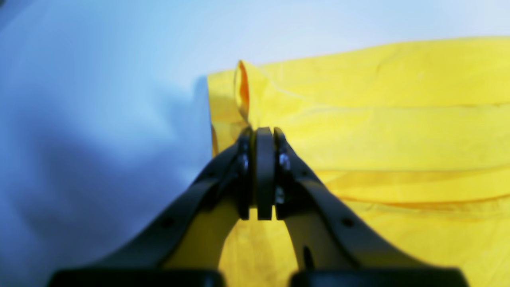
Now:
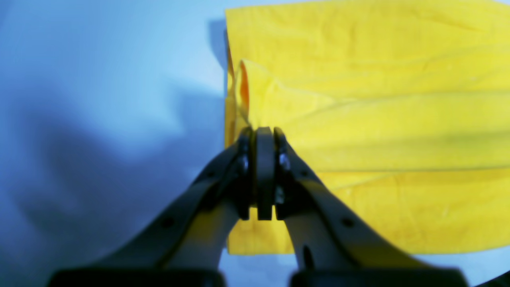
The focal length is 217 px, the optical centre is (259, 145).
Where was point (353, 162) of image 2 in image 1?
hidden
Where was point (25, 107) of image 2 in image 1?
[29, 176]
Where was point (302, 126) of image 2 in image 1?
hidden
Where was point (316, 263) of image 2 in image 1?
on the gripper
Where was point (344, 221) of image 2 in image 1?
on the gripper
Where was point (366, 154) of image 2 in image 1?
hidden
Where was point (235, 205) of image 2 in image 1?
on the gripper
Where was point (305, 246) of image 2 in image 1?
on the gripper
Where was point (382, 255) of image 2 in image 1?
on the gripper
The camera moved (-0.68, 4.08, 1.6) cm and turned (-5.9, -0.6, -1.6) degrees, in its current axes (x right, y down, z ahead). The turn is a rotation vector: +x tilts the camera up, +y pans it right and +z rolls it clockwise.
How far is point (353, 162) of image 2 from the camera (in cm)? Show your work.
Same point in image 1: hidden, so can't triangulate
Depth ~ 16.6 cm
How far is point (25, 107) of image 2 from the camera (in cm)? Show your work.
Same point in image 1: (29, 176)
Lens distortion: too large to triangulate
Depth ~ 20.9 cm
